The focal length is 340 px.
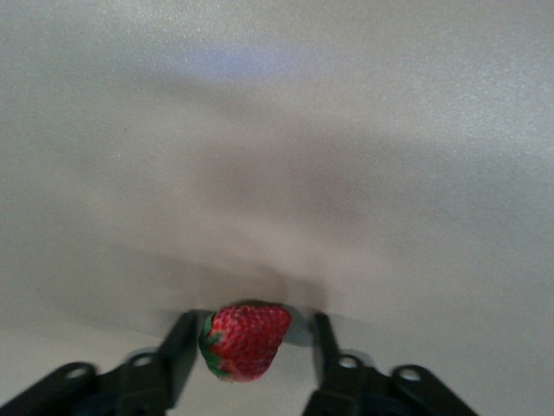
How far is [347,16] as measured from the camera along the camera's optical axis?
112 millimetres

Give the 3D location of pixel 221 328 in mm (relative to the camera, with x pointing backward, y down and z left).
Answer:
(-137, 49, 24)

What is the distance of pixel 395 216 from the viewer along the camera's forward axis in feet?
0.45

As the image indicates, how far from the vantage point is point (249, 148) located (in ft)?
0.42

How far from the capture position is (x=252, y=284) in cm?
14.9

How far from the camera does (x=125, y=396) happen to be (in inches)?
3.68

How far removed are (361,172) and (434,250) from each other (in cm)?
4.8

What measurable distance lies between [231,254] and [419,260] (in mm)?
80

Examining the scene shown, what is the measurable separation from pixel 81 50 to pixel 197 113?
0.04 meters

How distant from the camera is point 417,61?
0.12 meters

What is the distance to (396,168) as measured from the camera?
13.0cm

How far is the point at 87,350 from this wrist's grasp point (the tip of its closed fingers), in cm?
8.5

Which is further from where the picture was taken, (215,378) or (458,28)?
(215,378)

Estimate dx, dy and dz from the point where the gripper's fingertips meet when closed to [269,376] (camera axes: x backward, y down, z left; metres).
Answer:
(-0.004, 0.024, -0.006)

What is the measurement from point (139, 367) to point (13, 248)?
0.283 feet

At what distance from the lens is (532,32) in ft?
0.37

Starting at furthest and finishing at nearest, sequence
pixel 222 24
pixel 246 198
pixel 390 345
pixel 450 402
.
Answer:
pixel 390 345
pixel 246 198
pixel 222 24
pixel 450 402

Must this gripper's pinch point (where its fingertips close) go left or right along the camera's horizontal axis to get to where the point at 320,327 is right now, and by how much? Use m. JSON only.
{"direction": "right", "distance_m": 0.028}

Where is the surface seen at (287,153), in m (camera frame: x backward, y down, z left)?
(-0.129, -0.021, -0.003)

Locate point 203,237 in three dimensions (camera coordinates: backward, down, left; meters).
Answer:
(-0.142, 0.012, 0.032)

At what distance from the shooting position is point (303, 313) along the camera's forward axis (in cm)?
15.4

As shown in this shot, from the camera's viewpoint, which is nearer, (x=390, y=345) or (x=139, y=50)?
(x=139, y=50)

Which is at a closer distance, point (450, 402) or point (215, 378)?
point (450, 402)

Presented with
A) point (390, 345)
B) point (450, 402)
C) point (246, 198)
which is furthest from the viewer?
point (390, 345)

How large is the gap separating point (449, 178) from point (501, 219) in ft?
0.10

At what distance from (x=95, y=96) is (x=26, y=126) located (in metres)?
0.03

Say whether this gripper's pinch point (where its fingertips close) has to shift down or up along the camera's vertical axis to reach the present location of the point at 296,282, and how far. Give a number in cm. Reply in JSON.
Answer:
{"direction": "up", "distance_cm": 2.7}
